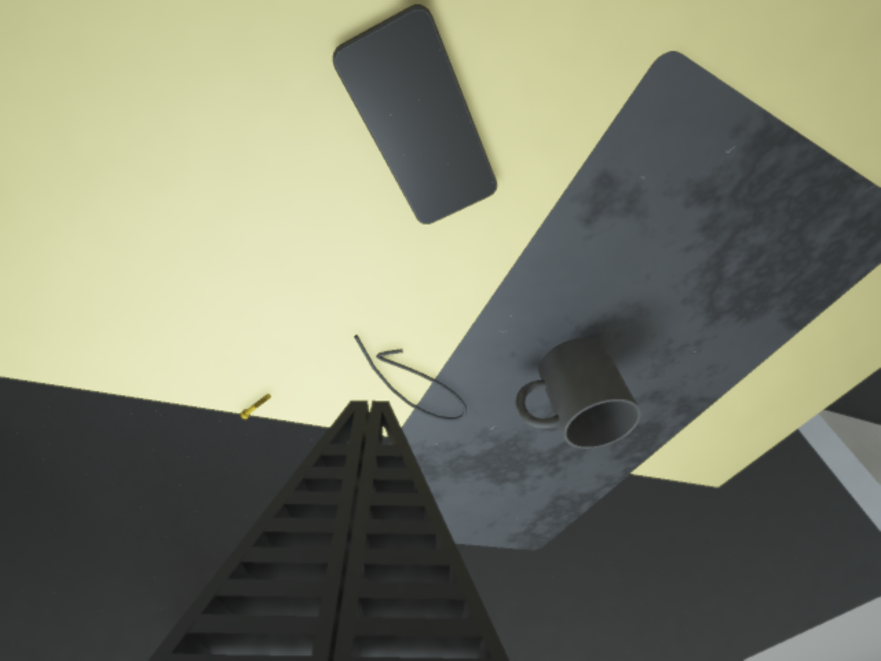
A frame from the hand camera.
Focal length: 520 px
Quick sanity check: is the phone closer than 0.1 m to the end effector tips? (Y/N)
N
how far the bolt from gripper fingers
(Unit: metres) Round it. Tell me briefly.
The bolt is located 0.45 m from the end effector's fingertips.
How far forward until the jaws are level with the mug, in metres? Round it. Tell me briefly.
Along the tool axis, the mug sits beyond the tool tip by 0.24 m.
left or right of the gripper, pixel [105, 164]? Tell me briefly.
To grasp pixel [105, 164], the jaws have to slide left.
